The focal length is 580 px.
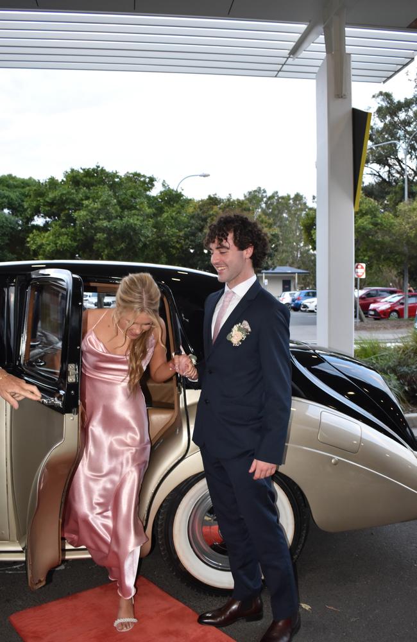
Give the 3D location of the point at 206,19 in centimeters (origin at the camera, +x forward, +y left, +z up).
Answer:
(838, 2, 434)

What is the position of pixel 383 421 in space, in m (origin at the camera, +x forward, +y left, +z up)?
(3.59, -1.08, -0.62)

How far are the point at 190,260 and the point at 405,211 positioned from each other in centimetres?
1175

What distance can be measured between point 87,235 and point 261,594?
24.9 meters

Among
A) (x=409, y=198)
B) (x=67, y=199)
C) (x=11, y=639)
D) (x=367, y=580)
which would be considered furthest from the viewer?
(x=409, y=198)

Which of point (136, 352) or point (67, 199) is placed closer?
point (136, 352)

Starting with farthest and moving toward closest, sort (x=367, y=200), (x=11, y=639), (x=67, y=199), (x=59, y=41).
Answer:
(x=367, y=200), (x=67, y=199), (x=59, y=41), (x=11, y=639)

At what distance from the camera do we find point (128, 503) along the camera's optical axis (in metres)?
2.94

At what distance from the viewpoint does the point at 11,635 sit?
2850mm

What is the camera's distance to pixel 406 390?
7762mm

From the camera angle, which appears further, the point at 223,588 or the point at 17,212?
the point at 17,212

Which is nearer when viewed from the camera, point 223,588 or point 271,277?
point 223,588

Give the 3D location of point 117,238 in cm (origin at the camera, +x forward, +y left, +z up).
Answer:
(2633, 411, 373)

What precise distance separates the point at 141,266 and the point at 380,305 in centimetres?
3155

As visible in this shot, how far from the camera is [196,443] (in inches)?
114

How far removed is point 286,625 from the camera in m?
2.74

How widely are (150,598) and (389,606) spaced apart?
51.5 inches

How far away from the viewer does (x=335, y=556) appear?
3.79 meters

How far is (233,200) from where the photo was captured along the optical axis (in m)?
33.0

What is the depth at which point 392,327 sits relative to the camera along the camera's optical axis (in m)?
26.0

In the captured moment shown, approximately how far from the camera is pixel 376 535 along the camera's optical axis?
163 inches

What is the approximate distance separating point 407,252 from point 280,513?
3041 centimetres

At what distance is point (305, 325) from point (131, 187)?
10.9 metres
